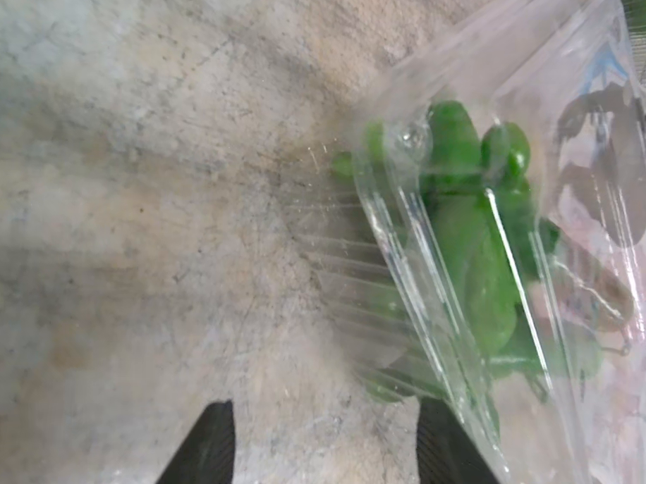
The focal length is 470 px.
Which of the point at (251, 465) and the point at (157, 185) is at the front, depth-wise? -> the point at (157, 185)
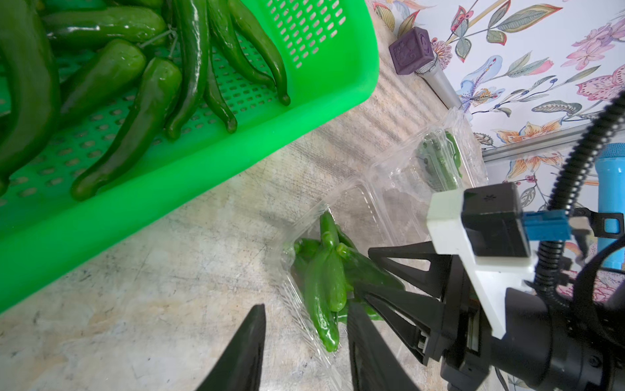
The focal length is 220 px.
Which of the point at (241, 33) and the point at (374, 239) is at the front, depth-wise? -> the point at (241, 33)
